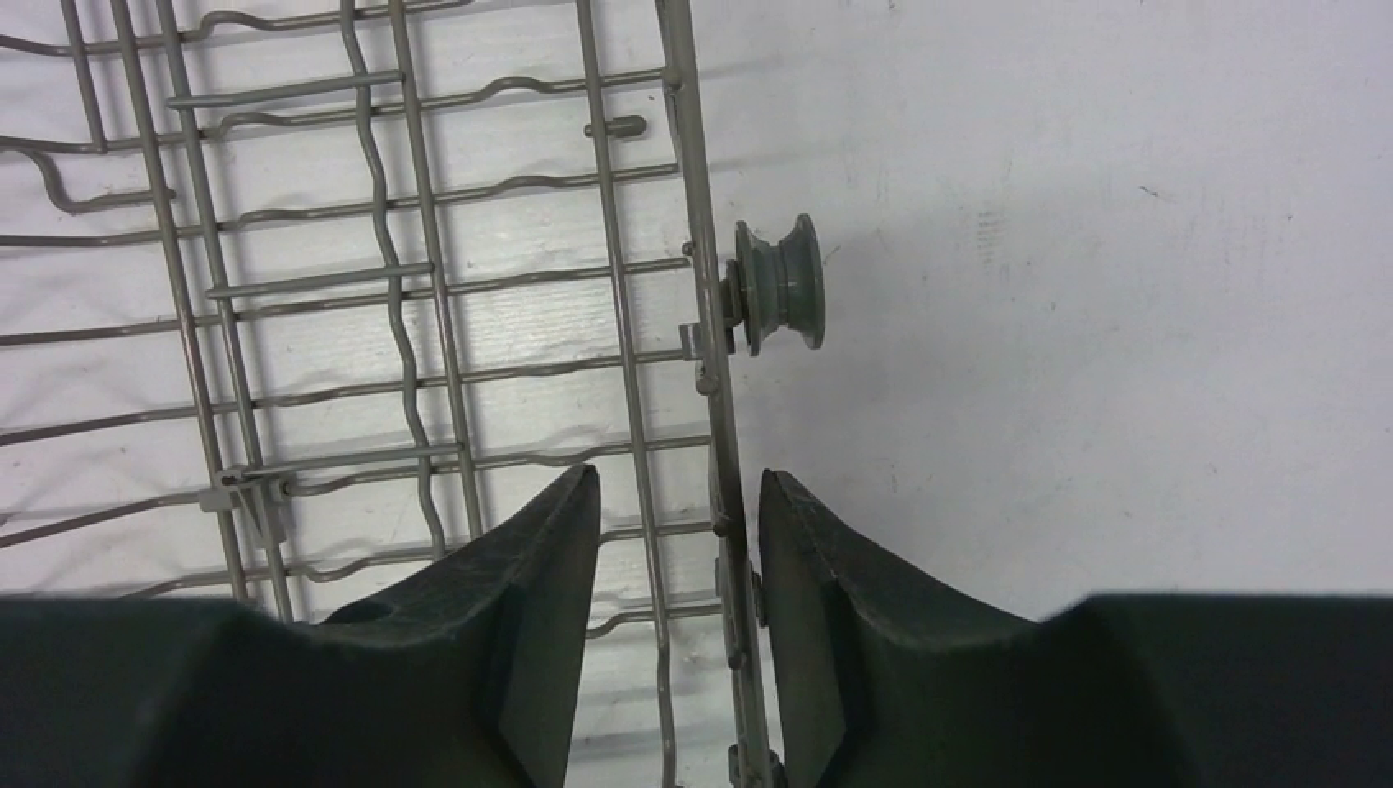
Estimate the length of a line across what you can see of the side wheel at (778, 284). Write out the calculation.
Real span ≈ 2.2 cm
Endpoints: (720, 291), (823, 280)
Span in the image = √((823 − 720)² + (291 − 280)²) = 104 px
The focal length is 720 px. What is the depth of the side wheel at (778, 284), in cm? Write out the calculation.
Distance from the camera = focal length × real span / span in the image = 720 × 2.2 / 104 = 15.2 cm
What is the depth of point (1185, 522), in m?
0.243
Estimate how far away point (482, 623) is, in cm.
7.0
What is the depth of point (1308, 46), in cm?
22.5
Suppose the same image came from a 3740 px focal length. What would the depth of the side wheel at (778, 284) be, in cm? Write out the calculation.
Distance from the camera = focal length × real span / span in the image = 3740 × 2.2 / 104 = 79.1 cm
